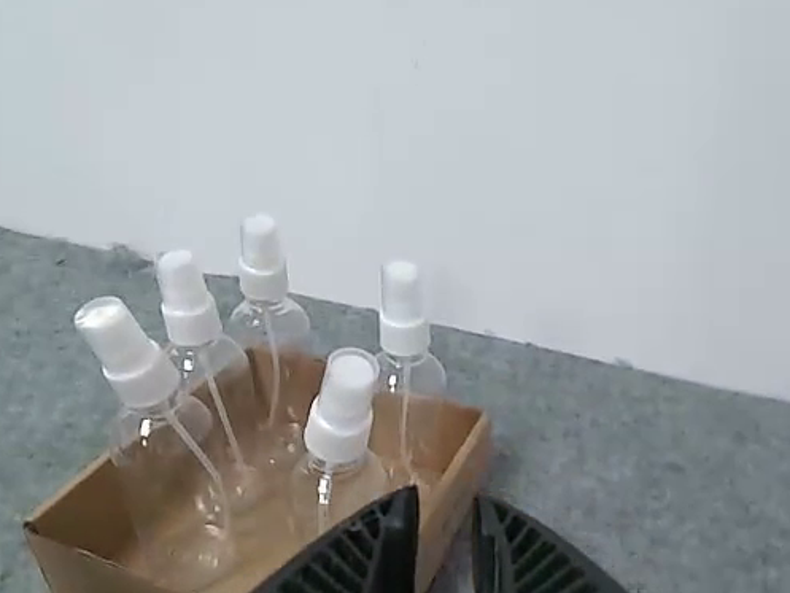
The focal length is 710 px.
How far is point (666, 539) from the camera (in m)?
0.389
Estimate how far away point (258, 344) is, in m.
0.374
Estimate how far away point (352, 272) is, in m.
0.541
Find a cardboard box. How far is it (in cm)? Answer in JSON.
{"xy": [80, 519], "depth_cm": 32.8}
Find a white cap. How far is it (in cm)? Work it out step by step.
Position in the image: (143, 379)
Edges: (92, 301), (159, 401)
Size in the image = √((159 - 92)² + (401 - 301)²) = 120 px
Real size ≈ 4.4 cm
Depth = focal length · real size / size in the image = 710 · 4.4 / 120 = 26.0 cm
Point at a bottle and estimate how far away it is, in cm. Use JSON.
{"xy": [154, 484], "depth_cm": 32.6}
